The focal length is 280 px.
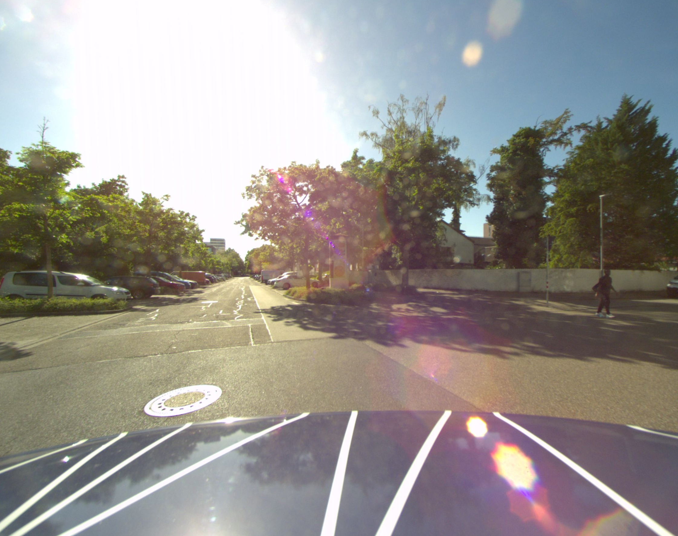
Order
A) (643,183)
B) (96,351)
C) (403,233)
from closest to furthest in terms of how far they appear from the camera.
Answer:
(96,351) < (403,233) < (643,183)

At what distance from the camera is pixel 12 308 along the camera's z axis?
10.5 metres

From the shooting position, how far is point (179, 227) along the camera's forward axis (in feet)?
72.4

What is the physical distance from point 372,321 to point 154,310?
10338 mm

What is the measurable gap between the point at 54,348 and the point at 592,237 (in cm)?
3110

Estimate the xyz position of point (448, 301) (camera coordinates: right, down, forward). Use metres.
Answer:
(6.04, 1.80, 14.68)

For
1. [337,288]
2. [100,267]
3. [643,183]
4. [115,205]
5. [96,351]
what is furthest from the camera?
[100,267]

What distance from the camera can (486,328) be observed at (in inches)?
322

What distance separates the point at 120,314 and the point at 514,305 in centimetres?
1739

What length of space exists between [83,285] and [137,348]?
933 cm

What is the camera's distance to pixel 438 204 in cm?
1390

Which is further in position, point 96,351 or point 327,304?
point 327,304

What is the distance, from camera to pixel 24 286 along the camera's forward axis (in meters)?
12.0

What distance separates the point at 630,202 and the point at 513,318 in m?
19.7

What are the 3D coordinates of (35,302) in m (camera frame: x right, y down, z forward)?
(-11.54, 1.35, 11.26)

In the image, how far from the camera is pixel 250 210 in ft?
64.2

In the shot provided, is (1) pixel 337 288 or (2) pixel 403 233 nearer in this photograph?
(2) pixel 403 233

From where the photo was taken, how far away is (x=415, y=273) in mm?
22920

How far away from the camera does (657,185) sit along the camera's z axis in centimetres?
2001

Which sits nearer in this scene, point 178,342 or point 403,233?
point 178,342

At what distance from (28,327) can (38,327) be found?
337 mm

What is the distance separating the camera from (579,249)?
23932 millimetres

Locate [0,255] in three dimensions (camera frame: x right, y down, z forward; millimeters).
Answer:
(-38929, -1414, 34453)
